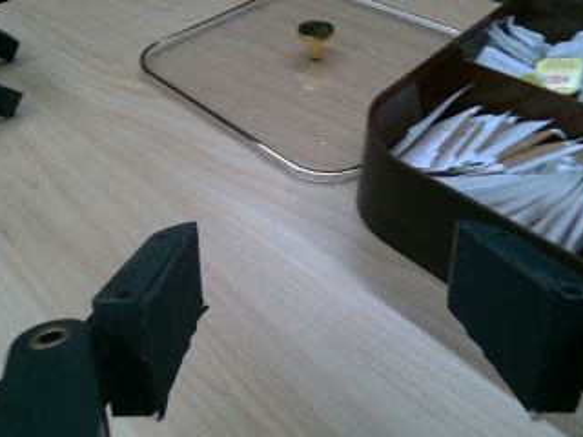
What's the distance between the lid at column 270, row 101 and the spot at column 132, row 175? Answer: My estimate is 0.125 m.
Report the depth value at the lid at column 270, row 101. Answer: Maybe 0.324 m.
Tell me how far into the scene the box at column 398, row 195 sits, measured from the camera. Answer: Depth: 0.201 m.
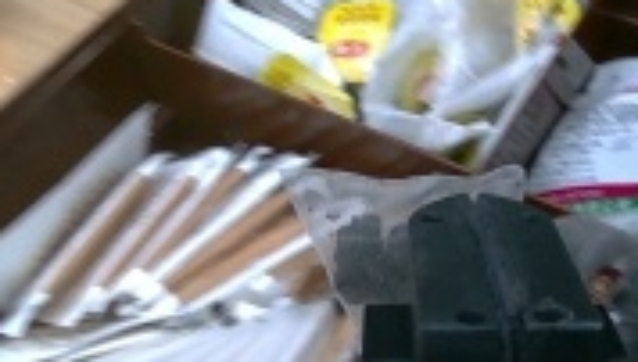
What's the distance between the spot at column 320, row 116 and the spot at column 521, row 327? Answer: My estimate is 0.156 m.
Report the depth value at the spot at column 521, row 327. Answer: Maybe 0.079 m.
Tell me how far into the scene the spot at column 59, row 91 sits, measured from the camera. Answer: Depth: 0.240 m.
